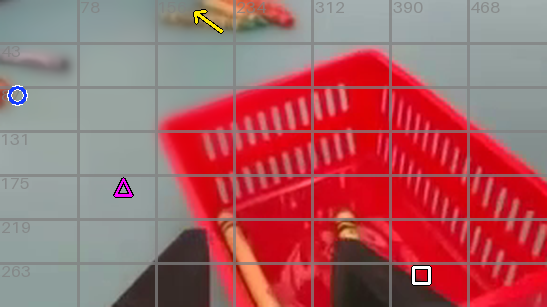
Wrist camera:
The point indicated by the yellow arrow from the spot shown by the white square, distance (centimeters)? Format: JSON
{"value_cm": 32.9}
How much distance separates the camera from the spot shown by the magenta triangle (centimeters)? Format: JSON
{"value_cm": 34.2}
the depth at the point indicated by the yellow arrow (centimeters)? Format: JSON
{"value_cm": 51.2}
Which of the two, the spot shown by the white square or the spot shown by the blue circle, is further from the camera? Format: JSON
{"value": "spot shown by the blue circle"}
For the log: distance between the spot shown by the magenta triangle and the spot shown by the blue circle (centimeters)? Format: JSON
{"value_cm": 16.3}
